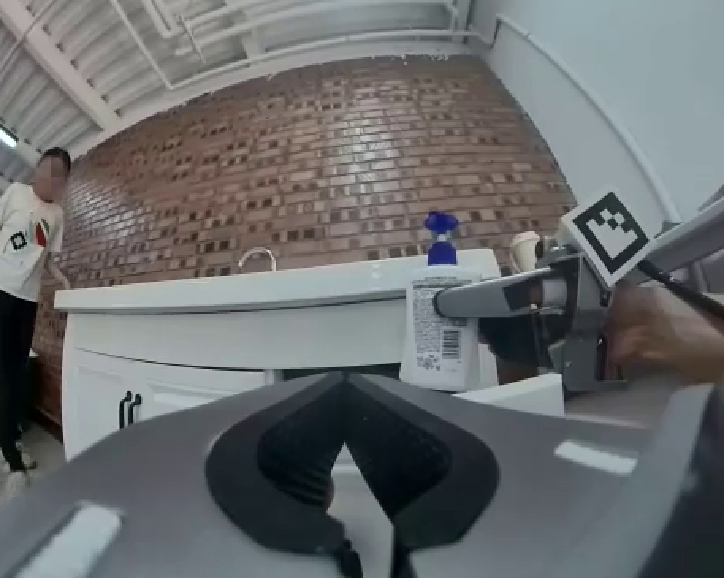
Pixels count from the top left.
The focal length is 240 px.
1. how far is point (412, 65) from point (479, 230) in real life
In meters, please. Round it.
Approximately 1.21 meters
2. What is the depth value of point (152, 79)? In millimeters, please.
Approximately 1127 millimeters
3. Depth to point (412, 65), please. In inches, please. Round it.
Approximately 44 inches
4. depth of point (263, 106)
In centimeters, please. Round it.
Approximately 108 centimeters
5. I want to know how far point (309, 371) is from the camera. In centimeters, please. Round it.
Approximately 34 centimeters
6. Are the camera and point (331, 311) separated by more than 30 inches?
No
